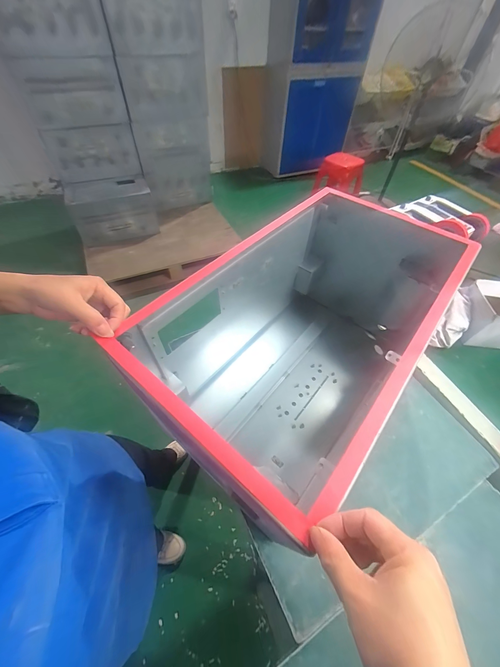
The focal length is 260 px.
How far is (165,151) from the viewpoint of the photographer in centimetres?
178.9

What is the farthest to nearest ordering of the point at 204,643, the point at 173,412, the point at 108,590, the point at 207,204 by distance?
the point at 207,204
the point at 204,643
the point at 108,590
the point at 173,412

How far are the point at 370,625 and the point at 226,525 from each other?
1.109 m

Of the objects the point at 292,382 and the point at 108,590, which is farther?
the point at 292,382

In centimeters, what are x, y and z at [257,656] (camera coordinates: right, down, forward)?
(2.4, 104.6, 85.6)

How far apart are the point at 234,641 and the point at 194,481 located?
502 mm

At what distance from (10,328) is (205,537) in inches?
58.85

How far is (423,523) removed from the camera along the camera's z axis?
46.9cm

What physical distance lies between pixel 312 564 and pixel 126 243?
6.761ft

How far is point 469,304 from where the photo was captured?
0.678 meters

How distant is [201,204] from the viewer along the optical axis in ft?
7.499

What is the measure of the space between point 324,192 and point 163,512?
1253 mm

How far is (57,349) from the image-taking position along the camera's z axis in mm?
1508

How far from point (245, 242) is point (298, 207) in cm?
15.3

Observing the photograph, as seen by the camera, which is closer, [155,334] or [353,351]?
[155,334]

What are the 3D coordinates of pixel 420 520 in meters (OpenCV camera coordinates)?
(0.306, 0.335, 0.472)

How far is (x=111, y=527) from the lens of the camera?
36.2 centimetres

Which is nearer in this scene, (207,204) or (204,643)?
(204,643)

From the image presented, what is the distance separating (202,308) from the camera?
0.436 m

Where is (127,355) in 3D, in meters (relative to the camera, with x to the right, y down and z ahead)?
(-0.138, 0.024, 0.294)

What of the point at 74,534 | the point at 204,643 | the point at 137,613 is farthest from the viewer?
the point at 204,643

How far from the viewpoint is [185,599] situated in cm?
92.5

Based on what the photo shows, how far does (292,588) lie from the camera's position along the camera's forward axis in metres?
0.417
